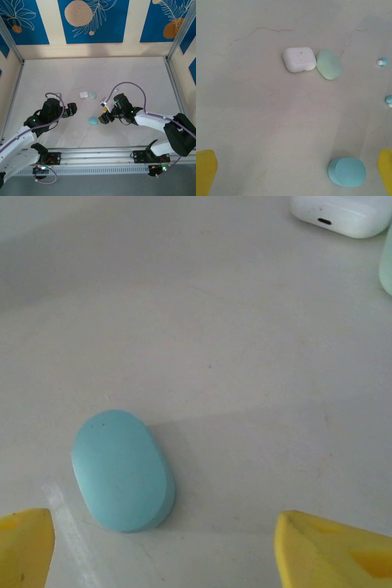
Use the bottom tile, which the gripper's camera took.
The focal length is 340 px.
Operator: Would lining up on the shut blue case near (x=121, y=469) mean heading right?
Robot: Nope.
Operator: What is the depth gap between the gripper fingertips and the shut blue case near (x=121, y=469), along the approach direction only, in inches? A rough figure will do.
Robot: 2 in ahead.
